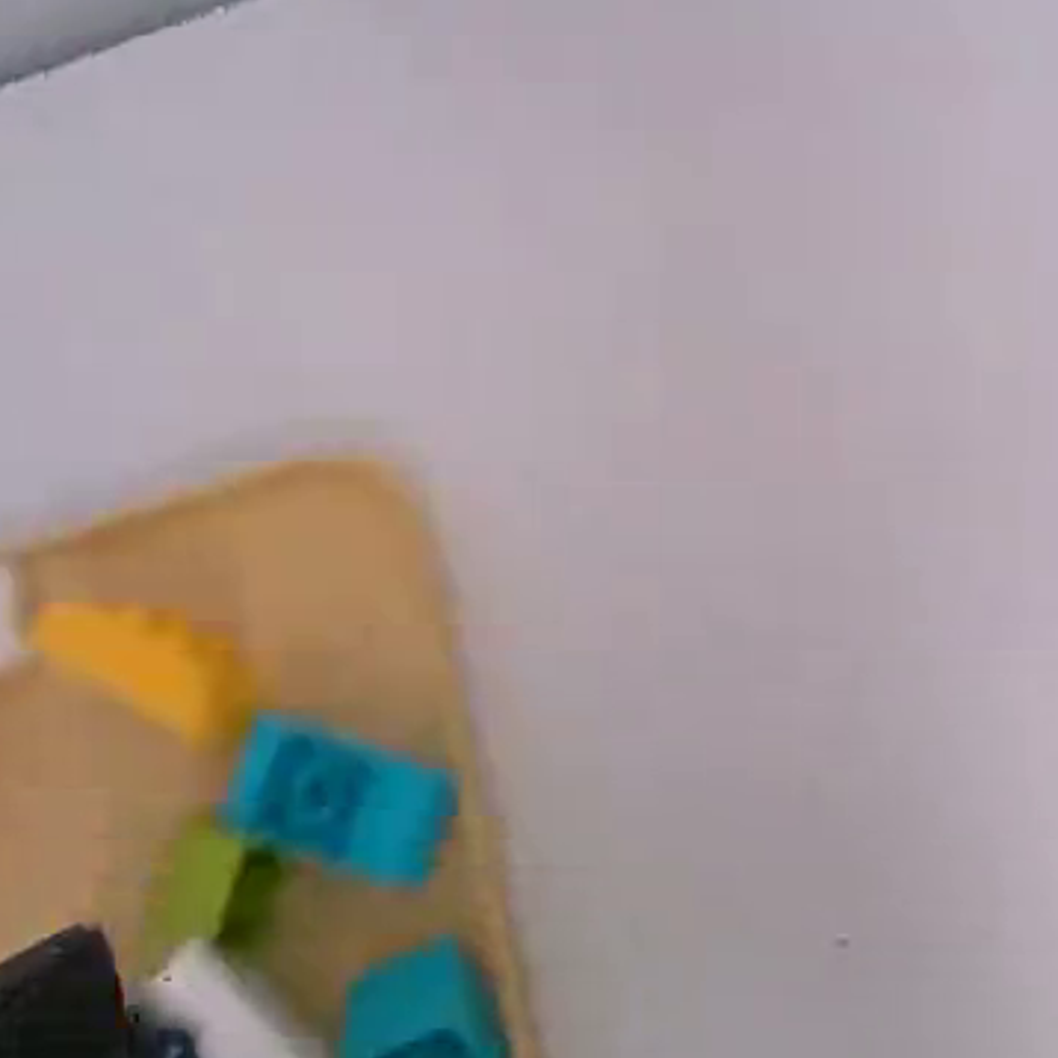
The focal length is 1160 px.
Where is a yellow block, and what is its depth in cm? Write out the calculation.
Location: (152, 669)
Opposite edges: (57, 602), (249, 714)
Apparent span = √((249 − 57)² + (714 − 602)²) = 222 px
Actual span ≈ 6.1 cm
Depth = focal length × actual span / apparent span = 1160 × 6.1 / 222 = 31.9 cm
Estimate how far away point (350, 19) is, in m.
0.388
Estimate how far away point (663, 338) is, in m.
0.346
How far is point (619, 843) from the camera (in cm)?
31.8
